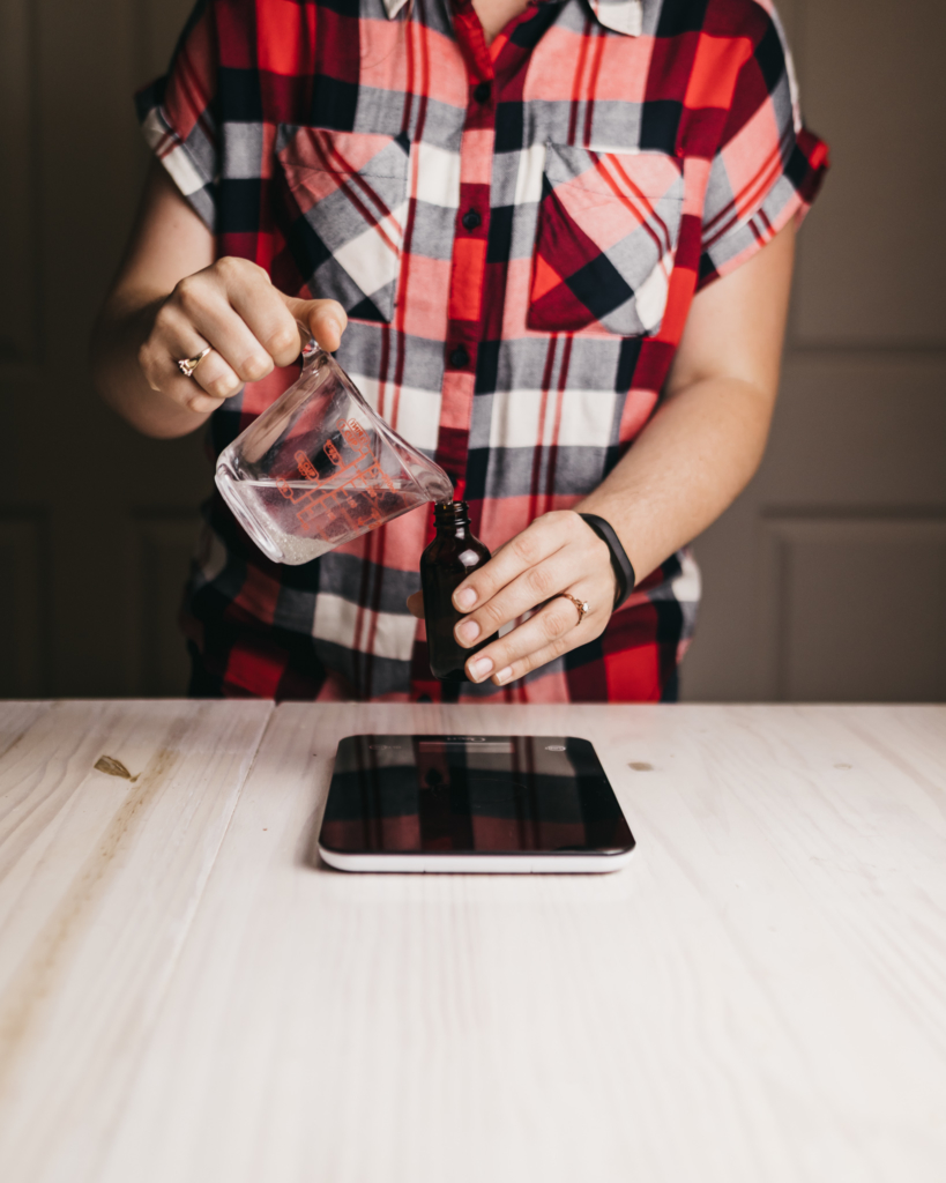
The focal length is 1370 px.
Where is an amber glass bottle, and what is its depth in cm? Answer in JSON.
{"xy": [445, 582], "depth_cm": 78.0}
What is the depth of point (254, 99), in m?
0.976
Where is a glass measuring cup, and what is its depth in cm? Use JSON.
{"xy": [321, 466], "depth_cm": 75.3}
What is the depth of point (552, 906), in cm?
62.1
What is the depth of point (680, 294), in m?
1.013
